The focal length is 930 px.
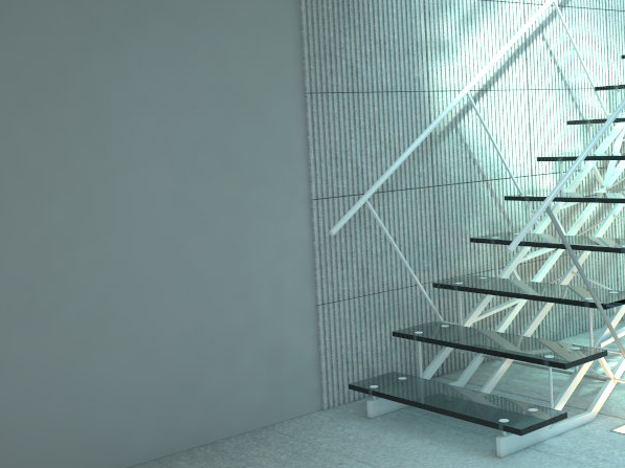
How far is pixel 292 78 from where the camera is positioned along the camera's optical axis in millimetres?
3454

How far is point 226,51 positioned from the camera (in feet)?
10.7

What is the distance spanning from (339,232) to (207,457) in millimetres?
980

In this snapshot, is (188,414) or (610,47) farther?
(610,47)

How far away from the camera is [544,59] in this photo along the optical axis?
4.33 meters

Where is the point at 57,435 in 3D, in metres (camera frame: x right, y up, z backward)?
(-0.79, -0.62, -2.97)

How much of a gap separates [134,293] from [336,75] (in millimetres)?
1152

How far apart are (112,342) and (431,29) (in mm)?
1853

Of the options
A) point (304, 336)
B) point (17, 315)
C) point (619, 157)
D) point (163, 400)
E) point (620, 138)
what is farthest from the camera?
point (620, 138)

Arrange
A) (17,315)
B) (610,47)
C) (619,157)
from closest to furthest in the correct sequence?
(17,315), (619,157), (610,47)

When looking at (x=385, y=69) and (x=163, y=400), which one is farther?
(x=385, y=69)

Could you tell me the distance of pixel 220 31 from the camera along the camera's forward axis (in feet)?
10.7

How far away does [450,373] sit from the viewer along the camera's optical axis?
4018 mm

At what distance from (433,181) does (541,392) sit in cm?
96

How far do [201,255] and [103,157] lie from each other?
1.63 ft

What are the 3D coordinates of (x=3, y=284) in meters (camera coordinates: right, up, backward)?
(-0.92, -0.15, -2.84)

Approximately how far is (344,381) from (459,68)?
143 centimetres

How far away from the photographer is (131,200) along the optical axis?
121 inches

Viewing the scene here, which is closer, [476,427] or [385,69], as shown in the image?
[476,427]

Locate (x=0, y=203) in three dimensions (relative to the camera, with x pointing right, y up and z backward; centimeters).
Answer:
(-93, 9, -282)

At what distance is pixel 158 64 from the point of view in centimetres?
311

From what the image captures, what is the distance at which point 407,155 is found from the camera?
367 cm

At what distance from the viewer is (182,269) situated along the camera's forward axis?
321 centimetres
